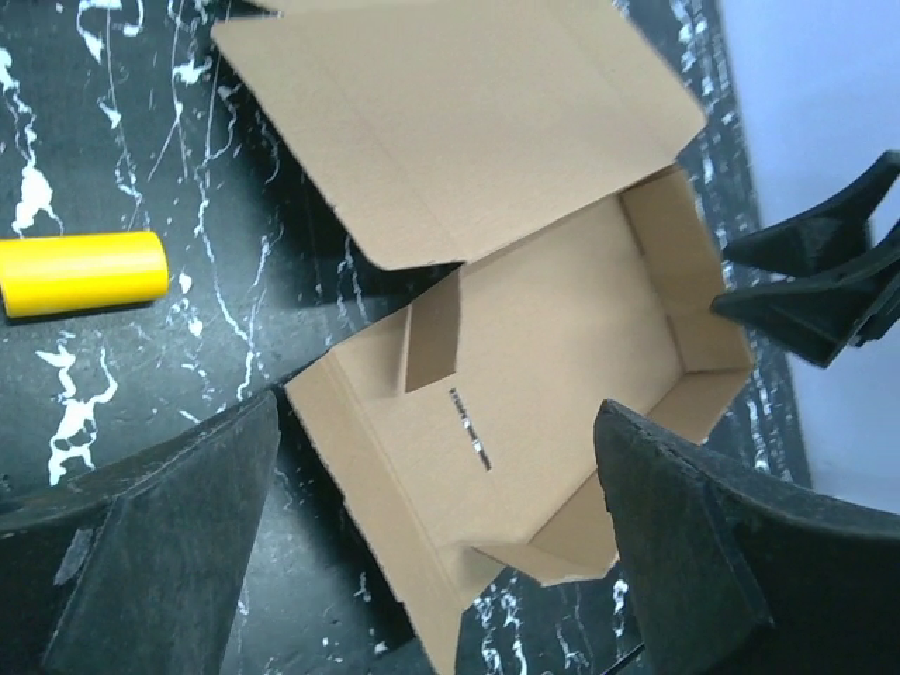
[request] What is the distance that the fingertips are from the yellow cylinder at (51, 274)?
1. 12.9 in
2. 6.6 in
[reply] 2.
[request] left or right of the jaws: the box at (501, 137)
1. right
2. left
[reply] 1.
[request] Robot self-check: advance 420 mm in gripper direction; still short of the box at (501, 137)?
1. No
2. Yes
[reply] 1.
